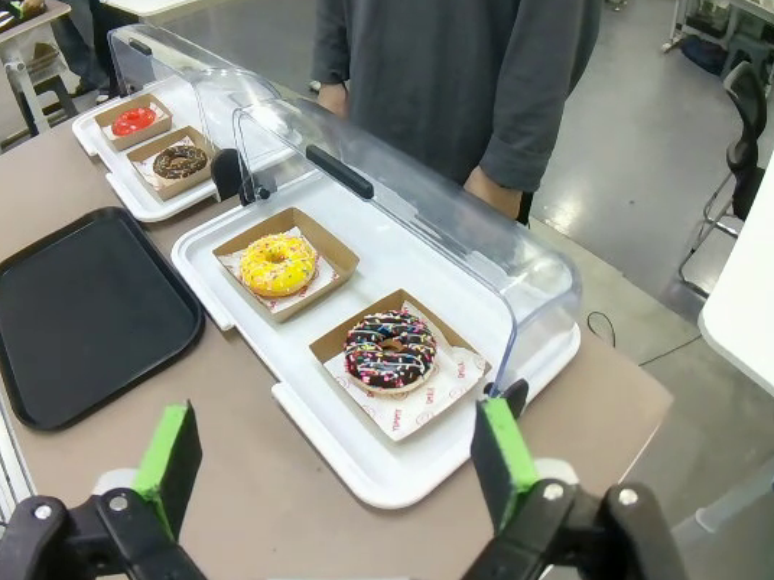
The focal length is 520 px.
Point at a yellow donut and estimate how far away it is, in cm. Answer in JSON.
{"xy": [277, 263], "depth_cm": 62.4}
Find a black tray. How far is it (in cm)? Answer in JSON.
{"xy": [91, 312], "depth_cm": 63.7}
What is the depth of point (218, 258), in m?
0.648
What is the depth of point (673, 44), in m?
3.047
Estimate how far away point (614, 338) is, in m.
1.424
